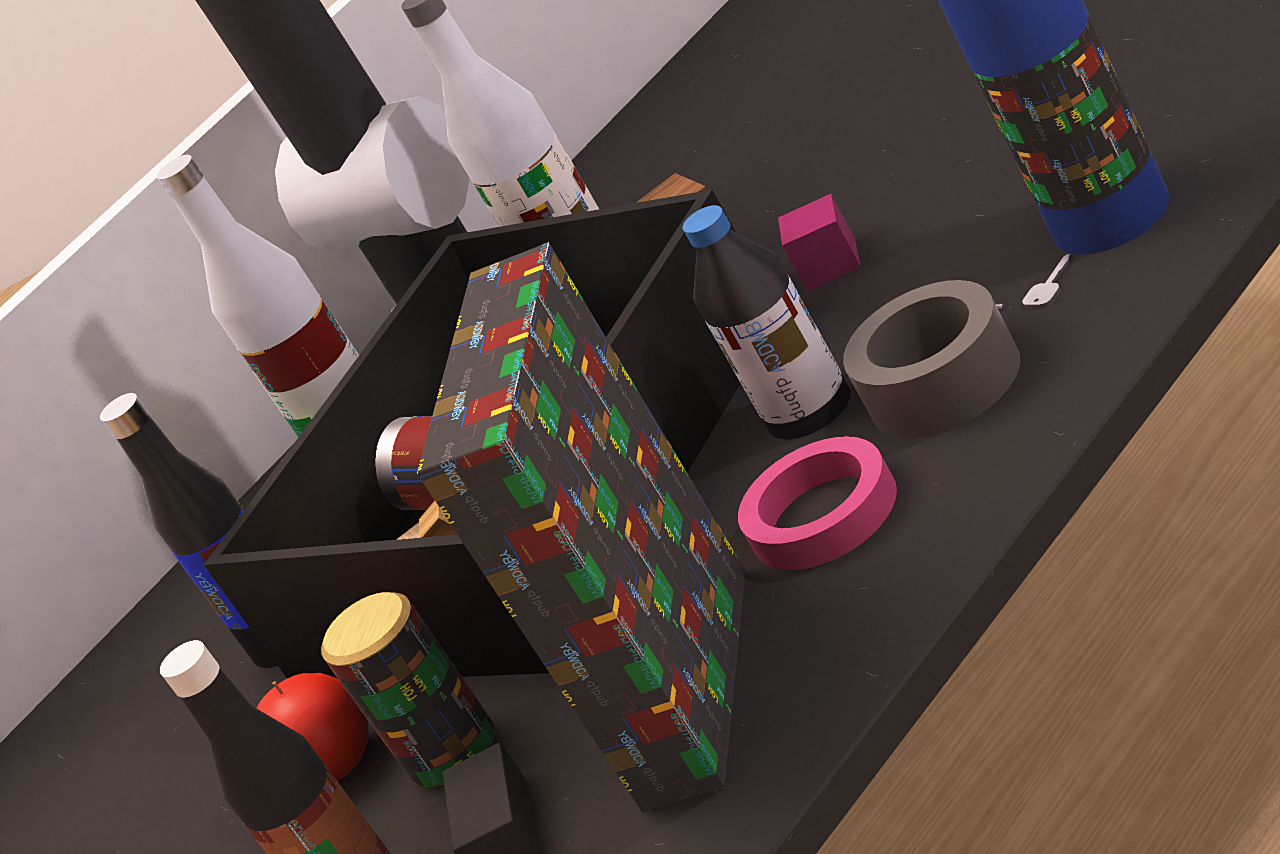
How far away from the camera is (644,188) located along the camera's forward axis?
2.322 m

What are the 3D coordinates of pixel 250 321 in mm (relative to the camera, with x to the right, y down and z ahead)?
(-296, -80, 2042)

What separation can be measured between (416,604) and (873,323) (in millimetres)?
371

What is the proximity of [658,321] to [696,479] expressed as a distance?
0.116 meters

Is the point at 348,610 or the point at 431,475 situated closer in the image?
the point at 431,475

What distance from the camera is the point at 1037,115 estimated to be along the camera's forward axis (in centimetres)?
183.5

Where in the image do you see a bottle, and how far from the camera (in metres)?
(267,766), 1.588 metres

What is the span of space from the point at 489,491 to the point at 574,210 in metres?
0.649

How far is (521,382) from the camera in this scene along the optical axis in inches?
60.55

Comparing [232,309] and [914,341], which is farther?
[232,309]

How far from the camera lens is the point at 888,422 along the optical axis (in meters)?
1.826

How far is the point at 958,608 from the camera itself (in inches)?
65.04

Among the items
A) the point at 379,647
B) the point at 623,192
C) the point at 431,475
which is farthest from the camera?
the point at 623,192

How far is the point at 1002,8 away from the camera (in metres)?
1.790

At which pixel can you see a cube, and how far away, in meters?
[819, 242], 2.025 meters

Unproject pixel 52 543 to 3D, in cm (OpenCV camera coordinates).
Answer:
(-46.4, 9.2, 212.3)

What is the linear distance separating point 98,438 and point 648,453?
2.060ft

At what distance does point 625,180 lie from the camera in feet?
7.717

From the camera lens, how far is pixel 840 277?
2.040 m
